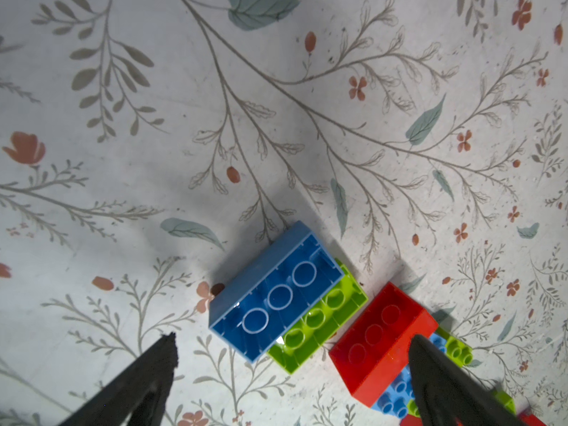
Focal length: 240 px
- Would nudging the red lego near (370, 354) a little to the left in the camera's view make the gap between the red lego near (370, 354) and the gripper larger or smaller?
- Smaller.
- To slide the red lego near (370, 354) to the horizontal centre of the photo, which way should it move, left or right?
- Left.
